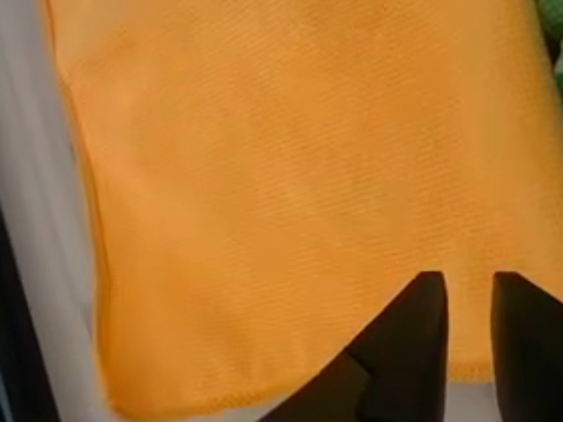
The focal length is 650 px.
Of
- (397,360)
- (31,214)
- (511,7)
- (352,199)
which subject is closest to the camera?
(397,360)

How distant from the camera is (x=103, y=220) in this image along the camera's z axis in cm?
29.3

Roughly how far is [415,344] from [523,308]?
2.0 cm

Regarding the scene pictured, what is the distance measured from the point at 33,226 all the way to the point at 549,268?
247mm

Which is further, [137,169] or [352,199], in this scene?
[137,169]

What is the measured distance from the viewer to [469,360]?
18.6cm

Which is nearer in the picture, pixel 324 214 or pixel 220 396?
pixel 324 214

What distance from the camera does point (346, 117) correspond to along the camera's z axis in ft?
0.687

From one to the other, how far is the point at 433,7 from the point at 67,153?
0.614 feet

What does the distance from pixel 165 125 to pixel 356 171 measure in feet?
0.294

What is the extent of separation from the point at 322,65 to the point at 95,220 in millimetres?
129

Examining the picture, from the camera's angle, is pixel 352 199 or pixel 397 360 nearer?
pixel 397 360

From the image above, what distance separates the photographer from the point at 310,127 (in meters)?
0.220

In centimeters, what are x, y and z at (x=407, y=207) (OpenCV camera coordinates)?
(3.9, -0.1, 19.8)

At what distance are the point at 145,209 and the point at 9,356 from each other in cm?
11.0

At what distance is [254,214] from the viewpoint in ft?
0.787

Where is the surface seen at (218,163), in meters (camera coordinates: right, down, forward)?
(-0.022, -0.017, 0.248)

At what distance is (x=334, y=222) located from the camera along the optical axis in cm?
21.7

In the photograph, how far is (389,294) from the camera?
205mm

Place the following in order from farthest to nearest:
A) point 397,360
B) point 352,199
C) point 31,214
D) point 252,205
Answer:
1. point 31,214
2. point 252,205
3. point 352,199
4. point 397,360

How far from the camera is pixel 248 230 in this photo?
24.2 cm

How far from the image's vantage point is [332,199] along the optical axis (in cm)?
21.6

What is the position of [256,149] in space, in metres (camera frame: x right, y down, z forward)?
(-0.008, -0.022, 0.236)
